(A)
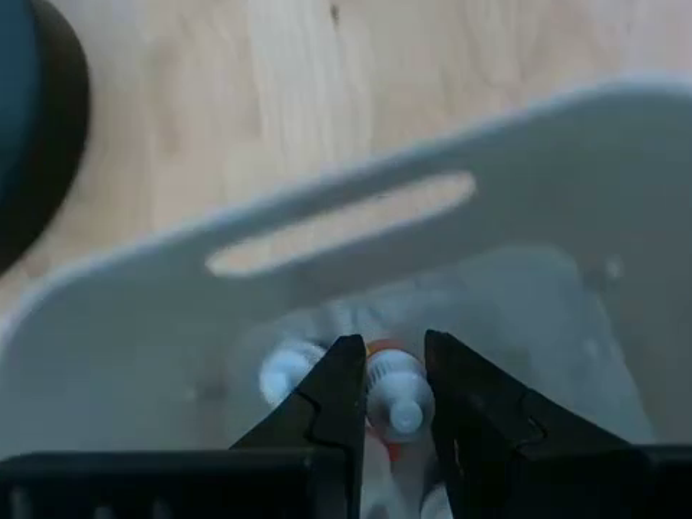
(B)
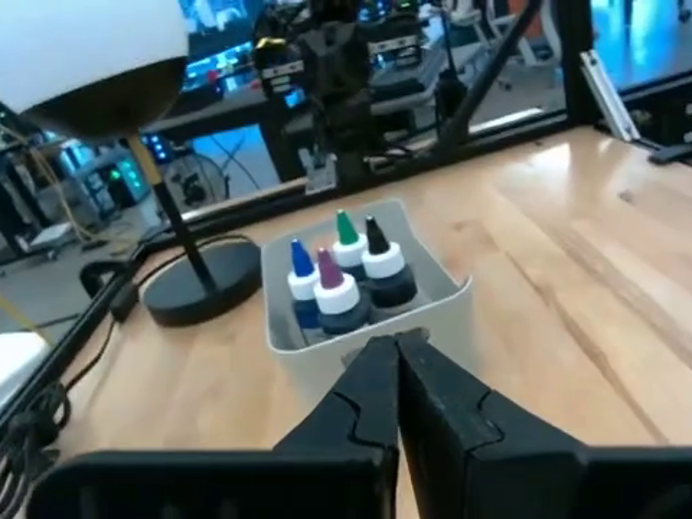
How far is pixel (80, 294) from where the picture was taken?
2.865 meters.

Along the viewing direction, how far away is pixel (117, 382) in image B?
0.461 meters.

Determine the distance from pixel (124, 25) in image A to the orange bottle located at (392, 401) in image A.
0.189 meters.

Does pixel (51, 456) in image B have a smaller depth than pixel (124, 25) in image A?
No.

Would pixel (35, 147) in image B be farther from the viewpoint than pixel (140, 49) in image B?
Yes.

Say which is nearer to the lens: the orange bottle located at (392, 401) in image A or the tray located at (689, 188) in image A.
The orange bottle.

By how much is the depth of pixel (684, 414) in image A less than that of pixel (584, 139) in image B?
0.539 meters.

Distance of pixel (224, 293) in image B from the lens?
0.518 meters.

